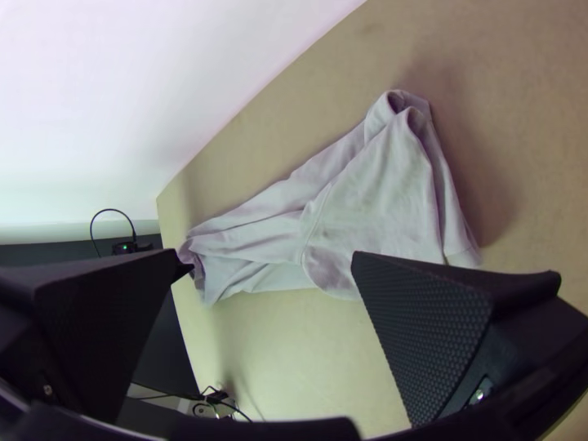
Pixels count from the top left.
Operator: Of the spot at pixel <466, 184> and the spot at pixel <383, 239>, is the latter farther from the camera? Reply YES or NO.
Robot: YES
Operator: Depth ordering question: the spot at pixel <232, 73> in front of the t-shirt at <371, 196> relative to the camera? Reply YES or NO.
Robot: NO
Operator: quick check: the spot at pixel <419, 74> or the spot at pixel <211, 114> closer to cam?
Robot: the spot at pixel <419, 74>
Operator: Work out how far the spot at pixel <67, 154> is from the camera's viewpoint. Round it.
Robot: about 46 centimeters
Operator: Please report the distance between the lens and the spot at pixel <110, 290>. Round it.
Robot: about 6 centimeters
